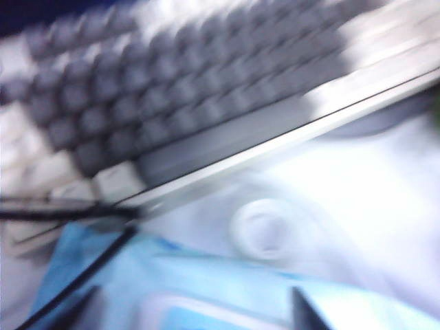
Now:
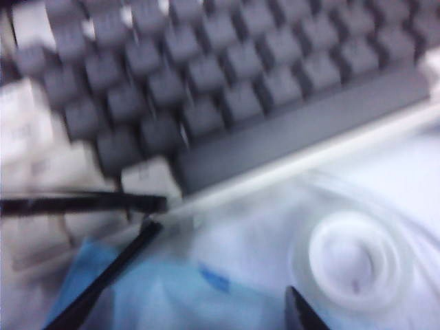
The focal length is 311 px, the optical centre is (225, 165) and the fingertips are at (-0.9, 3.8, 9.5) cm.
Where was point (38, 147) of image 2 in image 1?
[29, 155]
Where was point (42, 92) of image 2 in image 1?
[31, 112]
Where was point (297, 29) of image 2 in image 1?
[219, 70]
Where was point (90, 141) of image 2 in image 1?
[71, 150]
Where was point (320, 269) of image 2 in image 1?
[246, 236]
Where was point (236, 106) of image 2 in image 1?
[178, 125]
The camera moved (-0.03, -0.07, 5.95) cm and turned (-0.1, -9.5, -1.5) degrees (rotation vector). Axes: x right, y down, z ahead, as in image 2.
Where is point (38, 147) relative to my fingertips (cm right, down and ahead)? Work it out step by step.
Match in image 1: (29, 155)
Lens distortion: small
Without the rotation = (29, 155) rotated by (0.1, 9.5, 1.5) degrees = (95, 151)
Shift in x = 95 - 38 = 57 px
Pixels from centre = 95 - 225 = -130 px
Depth = (focal length * move right - pixels from centre * move ahead) / shift = (311 * (-0.03) - (-130) * 5.95) / 57 = (-9.33 - (-773.5)) / 57 = 764.17 / 57 = 13.4 cm
Right of the camera = (x - centre x) * depth / focal length = (38 - 225) * 13.4 / 311 = -8.1 cm
Down from the camera = (y - centre y) * depth / focal length = (147 - 165) * 13.4 / 311 = -0.8 cm
From the fingertips = (right, down, depth) - fingertips = (-8.1, -0.8, 13.4) - (-0.9, 3.8, 9.5) = (-7.2, -4.6, 3.9) cm
Between the fingers? no
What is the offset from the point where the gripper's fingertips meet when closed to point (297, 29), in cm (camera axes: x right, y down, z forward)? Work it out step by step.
Match in image 1: (219, 70)
Lens distortion: small
Without the rotation = (219, 70) rotated by (0.1, 9.5, 1.5) degrees = (273, 69)
Shift in y = 69 - 29 = 40 px
Pixels from centre = 69 - 165 = -96 px
Depth = (focal length * move down - pixels from centre * move ahead) / shift = (311 * (-0.07) - (-96) * 5.95) / 40 = (-21.77 - (-571.2)) / 40 = 549.43 / 40 = 13.7 cm
Right of the camera = (x - centre x) * depth / focal length = (297 - 225) * 13.7 / 311 = 3.2 cm
Down from the camera = (y - centre y) * depth / focal length = (29 - 165) * 13.7 / 311 = -6.0 cm
From the fingertips = (right, down, depth) - fingertips = (3.2, -6.0, 13.7) - (-0.9, 3.8, 9.5) = (4.1, -9.8, 4.2) cm
Between the fingers? no
